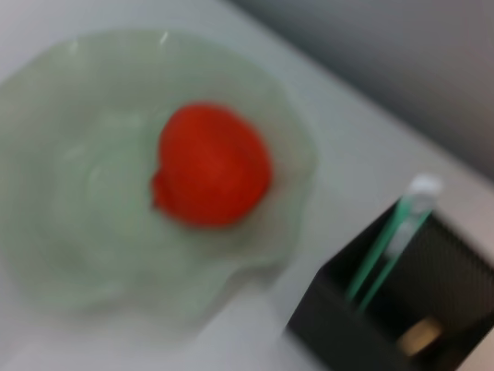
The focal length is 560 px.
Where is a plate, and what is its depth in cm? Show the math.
Location: (32, 206)
Opposite edges: (124, 307), (155, 30)
Apparent size = √((155 − 124)² + (307 − 30)²) = 279 px
Physical size ≈ 19.6 cm
Depth = focal length × physical size ÷ apparent size = 560 × 19.6 ÷ 279 = 39.3 cm
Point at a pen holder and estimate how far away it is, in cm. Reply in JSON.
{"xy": [446, 296], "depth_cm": 31.7}
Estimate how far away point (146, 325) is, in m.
0.348
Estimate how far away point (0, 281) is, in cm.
35.6
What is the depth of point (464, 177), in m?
0.429
